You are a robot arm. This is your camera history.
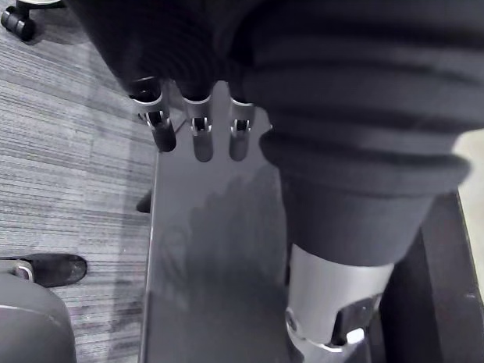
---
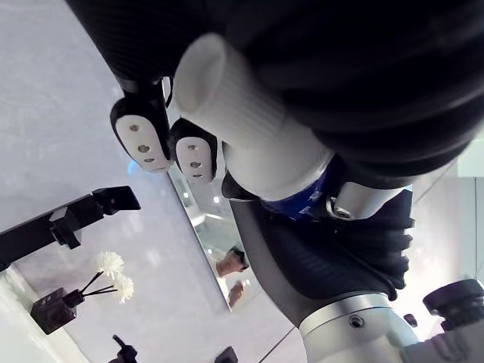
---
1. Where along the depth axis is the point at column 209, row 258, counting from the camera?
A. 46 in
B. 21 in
B
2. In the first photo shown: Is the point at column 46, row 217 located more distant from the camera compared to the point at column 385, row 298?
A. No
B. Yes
B
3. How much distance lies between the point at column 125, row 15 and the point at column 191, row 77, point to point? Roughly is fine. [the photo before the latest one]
1 in
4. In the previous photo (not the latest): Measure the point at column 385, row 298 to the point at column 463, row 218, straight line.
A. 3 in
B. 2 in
B
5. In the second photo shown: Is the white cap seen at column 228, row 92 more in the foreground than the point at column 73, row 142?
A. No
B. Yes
B
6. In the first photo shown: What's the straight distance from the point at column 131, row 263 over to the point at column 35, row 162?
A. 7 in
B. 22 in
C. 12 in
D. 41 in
C
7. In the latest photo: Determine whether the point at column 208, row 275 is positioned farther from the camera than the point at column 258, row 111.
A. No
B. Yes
B
